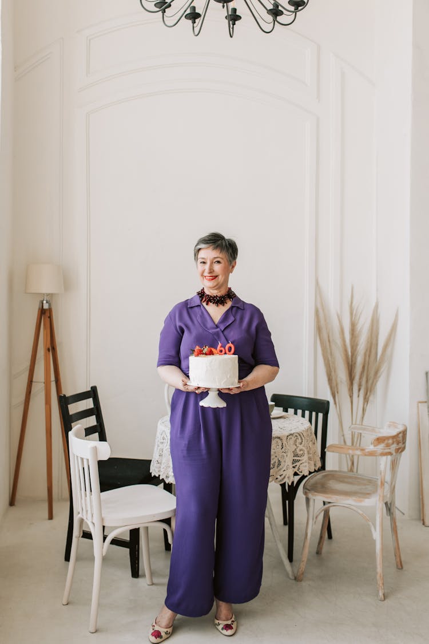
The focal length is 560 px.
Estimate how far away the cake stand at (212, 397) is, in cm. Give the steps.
Edge pixels: (199, 403), (226, 403)
Physical span ≈ 10.6 cm
Span in the image = 226 − 199 = 27 px
Depth = focal length × physical span ÷ span in the image = 560 × 10.6 ÷ 27 = 219.9 cm
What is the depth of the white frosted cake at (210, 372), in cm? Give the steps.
Edge pixels: (188, 373), (238, 373)
Physical span ≈ 19.5 cm
Span in the image = 238 − 188 = 50 px
Depth = focal length × physical span ÷ span in the image = 560 × 19.5 ÷ 50 = 218.4 cm
